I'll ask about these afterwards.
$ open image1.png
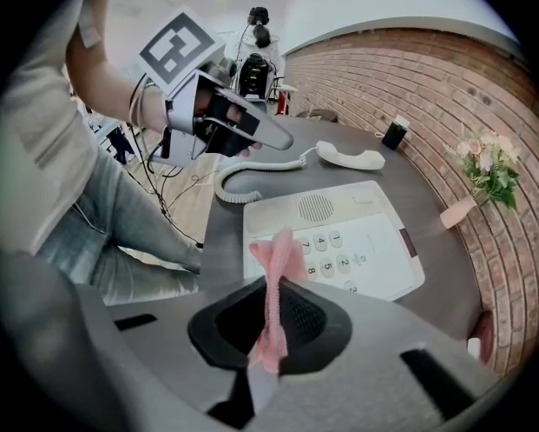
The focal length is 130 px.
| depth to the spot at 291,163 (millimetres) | 265 |
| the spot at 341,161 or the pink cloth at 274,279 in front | pink cloth at 274,279 |
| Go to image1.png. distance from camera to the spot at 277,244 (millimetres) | 115 |
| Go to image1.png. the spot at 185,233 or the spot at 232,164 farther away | spot at 185,233 |
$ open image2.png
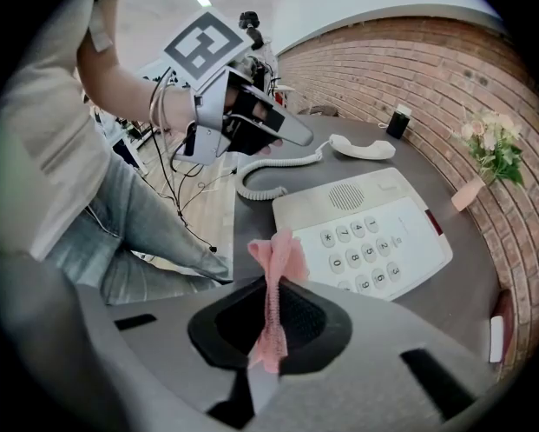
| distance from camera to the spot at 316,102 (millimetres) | 1203 |
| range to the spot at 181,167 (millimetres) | 1599 |
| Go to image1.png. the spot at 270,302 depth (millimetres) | 97 |
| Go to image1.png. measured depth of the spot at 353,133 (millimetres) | 457 |
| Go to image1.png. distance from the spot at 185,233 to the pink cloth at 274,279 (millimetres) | 1128 |
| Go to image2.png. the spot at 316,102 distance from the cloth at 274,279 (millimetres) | 1873 |
